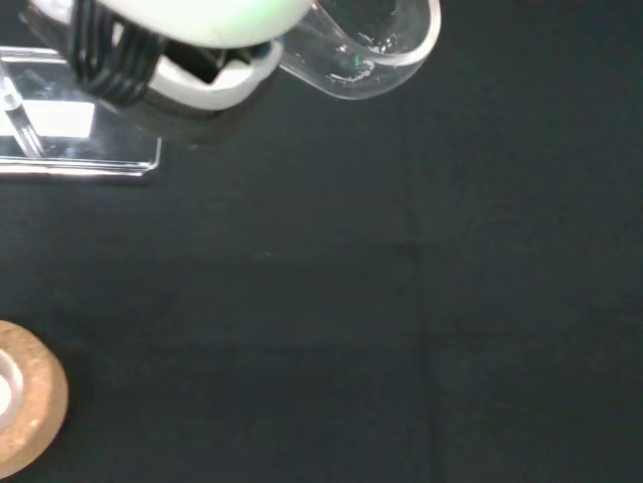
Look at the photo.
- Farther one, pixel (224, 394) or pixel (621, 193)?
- pixel (621, 193)
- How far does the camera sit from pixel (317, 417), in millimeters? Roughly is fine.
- 356 mm
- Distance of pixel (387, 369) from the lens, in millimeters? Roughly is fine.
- 372 mm
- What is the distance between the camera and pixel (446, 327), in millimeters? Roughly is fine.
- 387 mm
